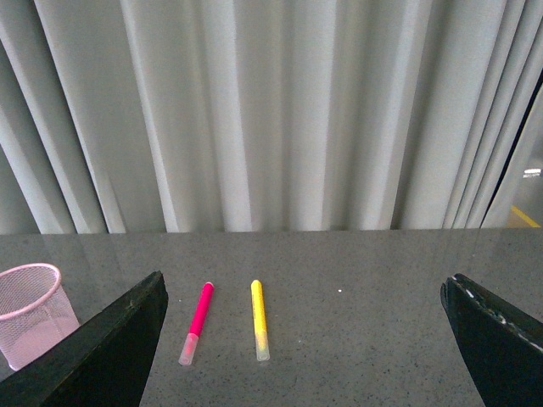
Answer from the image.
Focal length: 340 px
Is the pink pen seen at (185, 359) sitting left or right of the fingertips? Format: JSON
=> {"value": "left"}
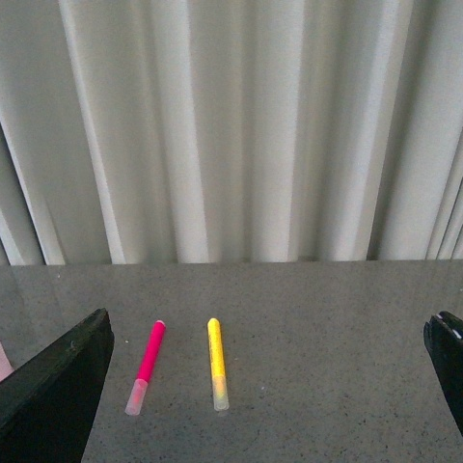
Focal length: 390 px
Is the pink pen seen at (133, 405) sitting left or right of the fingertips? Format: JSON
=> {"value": "left"}
